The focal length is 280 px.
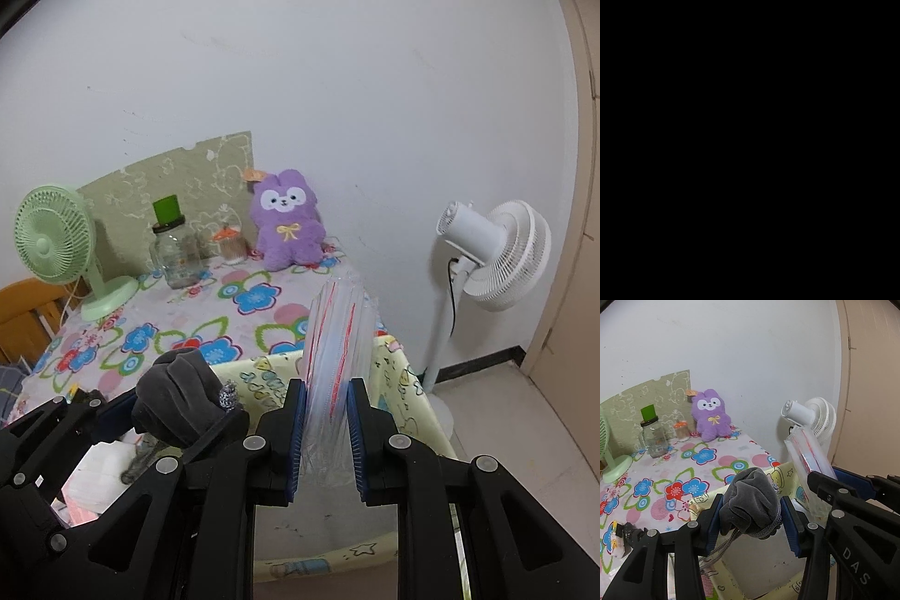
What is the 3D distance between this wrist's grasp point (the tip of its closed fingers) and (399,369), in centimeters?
8.7

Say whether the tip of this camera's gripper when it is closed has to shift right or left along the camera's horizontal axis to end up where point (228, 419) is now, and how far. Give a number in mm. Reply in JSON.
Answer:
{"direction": "left", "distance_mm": 45}

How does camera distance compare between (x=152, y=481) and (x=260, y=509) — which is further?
(x=260, y=509)

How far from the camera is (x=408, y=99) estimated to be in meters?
0.512

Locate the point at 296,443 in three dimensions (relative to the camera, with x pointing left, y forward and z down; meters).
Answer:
(0.002, 0.079, 0.044)

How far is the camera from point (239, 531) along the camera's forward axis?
0.145 feet

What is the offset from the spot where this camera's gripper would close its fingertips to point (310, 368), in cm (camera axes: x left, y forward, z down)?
(0.8, -0.1, -1.3)

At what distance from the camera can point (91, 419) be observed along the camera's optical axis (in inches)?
3.89

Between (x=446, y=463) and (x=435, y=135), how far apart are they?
737 mm

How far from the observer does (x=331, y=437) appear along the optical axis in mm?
113

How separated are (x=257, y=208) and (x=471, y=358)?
3.404 ft

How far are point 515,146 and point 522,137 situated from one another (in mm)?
48

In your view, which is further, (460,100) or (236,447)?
(460,100)

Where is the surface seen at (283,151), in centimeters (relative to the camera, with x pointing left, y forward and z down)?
(4.2, 57.1, -33.1)

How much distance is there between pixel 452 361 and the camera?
101.0 centimetres

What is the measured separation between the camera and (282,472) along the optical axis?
69mm

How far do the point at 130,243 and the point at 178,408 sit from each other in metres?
0.677

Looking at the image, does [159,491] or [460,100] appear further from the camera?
[460,100]

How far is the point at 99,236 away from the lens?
0.604 m

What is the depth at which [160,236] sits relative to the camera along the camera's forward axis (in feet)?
1.645

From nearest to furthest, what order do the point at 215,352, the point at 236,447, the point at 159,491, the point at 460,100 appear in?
the point at 159,491 → the point at 236,447 → the point at 215,352 → the point at 460,100

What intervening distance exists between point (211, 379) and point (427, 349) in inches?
38.01

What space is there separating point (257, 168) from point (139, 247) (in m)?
0.358

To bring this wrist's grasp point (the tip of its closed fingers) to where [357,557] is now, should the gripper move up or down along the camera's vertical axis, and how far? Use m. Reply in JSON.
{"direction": "down", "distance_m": 0.073}

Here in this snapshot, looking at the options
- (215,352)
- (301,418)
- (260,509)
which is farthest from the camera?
(215,352)

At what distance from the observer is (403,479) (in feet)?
0.204

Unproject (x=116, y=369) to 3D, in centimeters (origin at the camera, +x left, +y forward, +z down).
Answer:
(29.3, 37.3, 10.4)
